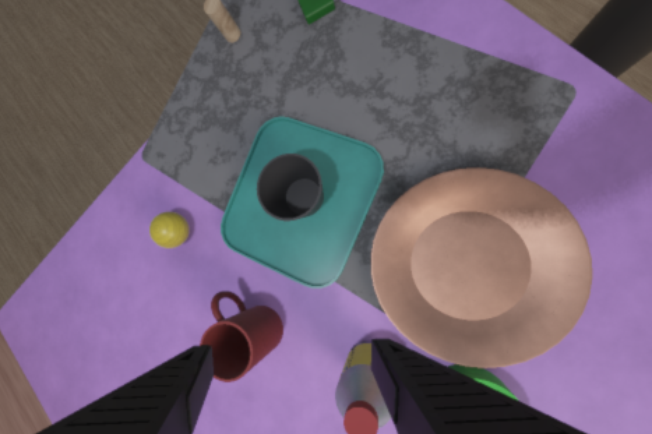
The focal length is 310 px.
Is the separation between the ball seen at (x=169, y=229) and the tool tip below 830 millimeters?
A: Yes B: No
A
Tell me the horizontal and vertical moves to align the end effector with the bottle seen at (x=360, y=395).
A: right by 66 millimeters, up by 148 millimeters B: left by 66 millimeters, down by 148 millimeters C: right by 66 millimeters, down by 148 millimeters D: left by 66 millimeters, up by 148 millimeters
C
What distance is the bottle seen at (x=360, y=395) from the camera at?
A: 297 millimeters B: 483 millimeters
A
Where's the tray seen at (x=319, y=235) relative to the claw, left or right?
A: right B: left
A
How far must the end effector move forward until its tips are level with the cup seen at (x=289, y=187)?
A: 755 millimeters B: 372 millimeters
B
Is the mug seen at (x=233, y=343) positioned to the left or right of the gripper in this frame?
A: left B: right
A
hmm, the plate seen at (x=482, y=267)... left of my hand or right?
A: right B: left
A
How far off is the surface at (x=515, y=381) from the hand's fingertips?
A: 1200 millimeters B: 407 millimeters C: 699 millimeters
B
